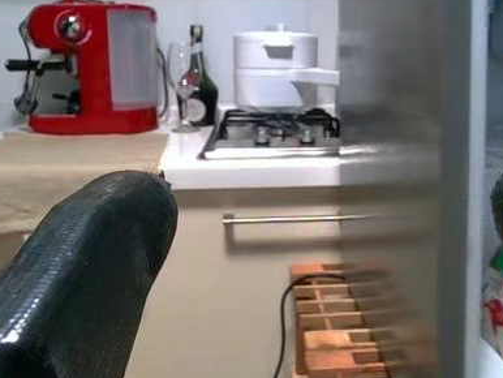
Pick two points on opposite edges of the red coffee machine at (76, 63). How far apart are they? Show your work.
True size ≈ 30.4 cm
Endpoints: (5, 63), (155, 63)
Size in pixels = 155 - 5 = 150 px
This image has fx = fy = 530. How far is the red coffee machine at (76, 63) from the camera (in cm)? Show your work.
Depth = focal length * true size / size in pixels = 530 * 30.4 / 150 = 107.4 cm
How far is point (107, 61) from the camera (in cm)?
101.5
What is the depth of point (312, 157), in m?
0.799
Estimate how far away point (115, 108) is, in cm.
103.0
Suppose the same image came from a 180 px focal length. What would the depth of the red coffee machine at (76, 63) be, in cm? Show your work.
Depth = focal length * true size / size in pixels = 180 * 30.4 / 150 = 36.5 cm
